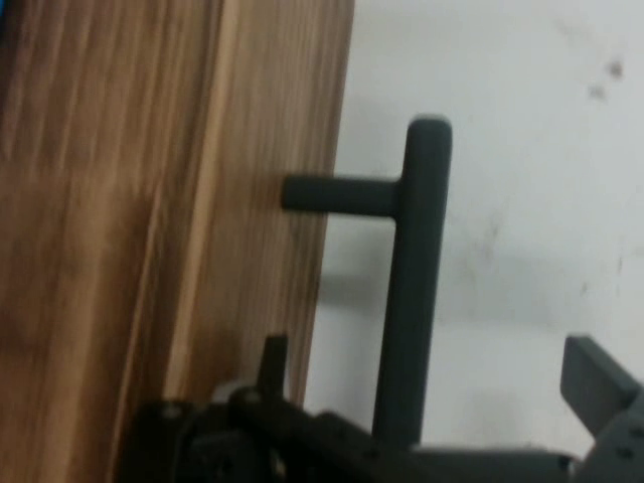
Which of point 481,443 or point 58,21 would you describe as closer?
point 58,21

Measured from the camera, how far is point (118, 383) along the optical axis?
0.471 ft

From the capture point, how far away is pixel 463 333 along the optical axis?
25.6cm

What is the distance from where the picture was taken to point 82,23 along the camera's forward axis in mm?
157

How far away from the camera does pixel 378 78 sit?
281mm

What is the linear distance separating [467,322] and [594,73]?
0.383 ft

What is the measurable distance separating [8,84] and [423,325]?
5.54 inches

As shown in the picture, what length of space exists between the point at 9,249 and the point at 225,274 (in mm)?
54

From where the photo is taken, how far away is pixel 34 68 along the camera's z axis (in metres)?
0.16

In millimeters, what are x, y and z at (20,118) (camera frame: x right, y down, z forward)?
(-78, -32, 158)

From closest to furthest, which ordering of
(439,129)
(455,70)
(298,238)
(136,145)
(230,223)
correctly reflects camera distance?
1. (136,145)
2. (230,223)
3. (439,129)
4. (298,238)
5. (455,70)

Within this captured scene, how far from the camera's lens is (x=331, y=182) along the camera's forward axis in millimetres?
206

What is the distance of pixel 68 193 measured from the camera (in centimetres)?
15.2

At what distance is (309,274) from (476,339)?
75 millimetres

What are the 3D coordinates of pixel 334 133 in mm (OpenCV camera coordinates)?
(5, -48, 272)

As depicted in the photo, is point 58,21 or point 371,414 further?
point 371,414

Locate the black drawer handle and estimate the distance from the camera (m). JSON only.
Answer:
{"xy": [415, 273], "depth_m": 0.200}

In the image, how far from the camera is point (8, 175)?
157mm
